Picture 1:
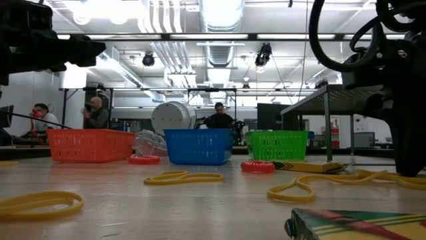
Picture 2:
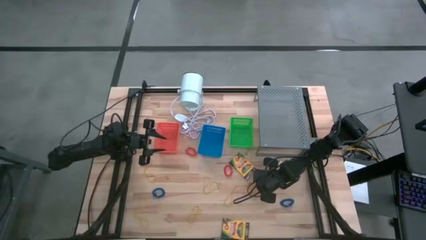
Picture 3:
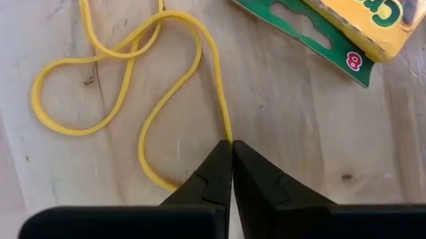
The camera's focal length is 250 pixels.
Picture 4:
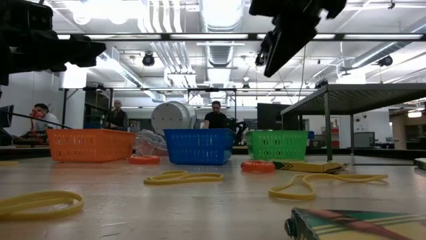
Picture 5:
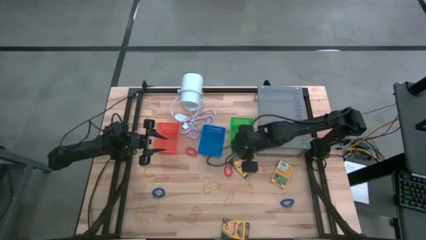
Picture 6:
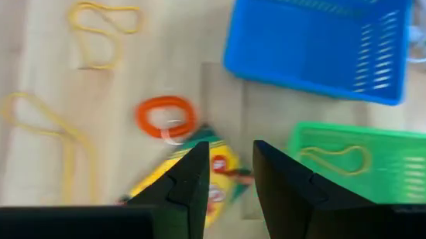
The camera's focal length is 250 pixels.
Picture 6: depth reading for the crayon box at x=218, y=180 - 23.9cm
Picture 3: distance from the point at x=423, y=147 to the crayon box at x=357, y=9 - 6.8cm
